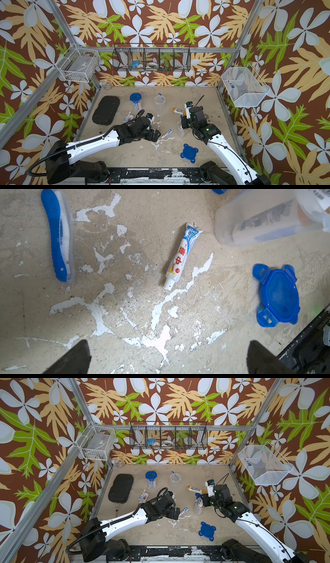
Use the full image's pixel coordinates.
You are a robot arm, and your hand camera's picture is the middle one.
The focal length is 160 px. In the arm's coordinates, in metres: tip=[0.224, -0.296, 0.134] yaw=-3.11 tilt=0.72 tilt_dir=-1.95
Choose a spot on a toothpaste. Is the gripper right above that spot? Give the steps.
Toothpaste: pixel (182, 257)
Going straight down, the gripper lands at: (137, 318)
Gap right in the picture ≈ 0.056 m
Gap up in the picture ≈ 0.075 m
Picture right, in the arm's axes = (cos(yaw), sin(yaw)) = (cos(-3.11), sin(-3.11)) = (-1.000, -0.032)
Picture up, in the arm's axes = (-sin(yaw), cos(yaw)) = (0.032, -1.000)
Move = gap right × picture right + gap up × picture up = 0.056 × (-1.000, -0.032) + 0.075 × (0.032, -1.000) = (-0.054, -0.077) m
New position = tip + move = (0.224, -0.296) + (-0.054, -0.077) = (0.170, -0.373) m
Length of the move = √((-0.054)² + (-0.077)²) = 0.094 m
Lined up (within 0.02 m)? 0.094 ≥ 0.02, so no
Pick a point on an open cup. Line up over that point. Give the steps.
Open cup: pixel (275, 213)
Going straight down, the gripper lands at: (137, 318)
Gap right in the picture ≈ 0.121 m
Gap up in the picture ≈ 0.106 m
Picture right, in the arm's axes = (cos(yaw), sin(yaw)) = (cos(-3.11), sin(-3.11)) = (-1.000, -0.032)
Picture up, in the arm's axes = (-sin(yaw), cos(yaw)) = (0.032, -1.000)
Move = gap right × picture right + gap up × picture up = 0.121 × (-1.000, -0.032) + 0.106 × (0.032, -1.000) = (-0.118, -0.110) m
New position = tip + move = (0.224, -0.296) + (-0.118, -0.110) = (0.106, -0.406) m
Length of the move = √((-0.118)² + (-0.110)²) = 0.161 m
Already lined up (within 0.02 m)? 0.161 ≥ 0.02, so no
